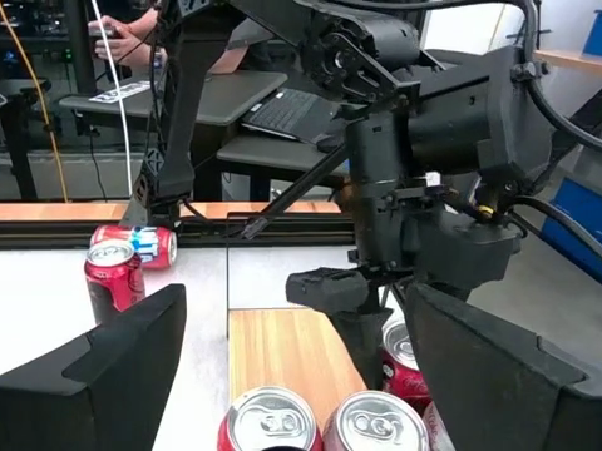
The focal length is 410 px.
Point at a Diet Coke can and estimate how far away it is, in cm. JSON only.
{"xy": [404, 383], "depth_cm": 31.9}
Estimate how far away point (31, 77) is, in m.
2.097
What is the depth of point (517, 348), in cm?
6.9
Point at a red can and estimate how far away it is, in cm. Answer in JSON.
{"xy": [114, 274], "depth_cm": 45.8}
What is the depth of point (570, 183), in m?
2.092
